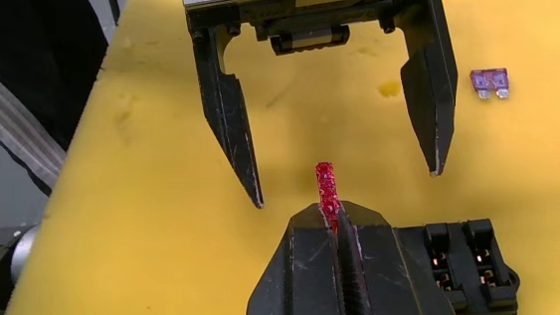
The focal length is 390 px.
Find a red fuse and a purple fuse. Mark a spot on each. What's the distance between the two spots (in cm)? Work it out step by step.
Red fuse: at (330, 205), depth ≈ 10.2 cm
Purple fuse: at (489, 80), depth ≈ 21.3 cm
Difference across the image ≈ 11.8 cm
Depth difference = 21.3 - 10.2 = 11.1 cm
Straight-line distance = √(difference across the image² + depth difference²) = √(11.8² + 11.1²) = 16.2 cm
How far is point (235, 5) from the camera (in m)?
0.154
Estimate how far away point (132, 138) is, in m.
0.227
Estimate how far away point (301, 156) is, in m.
0.206
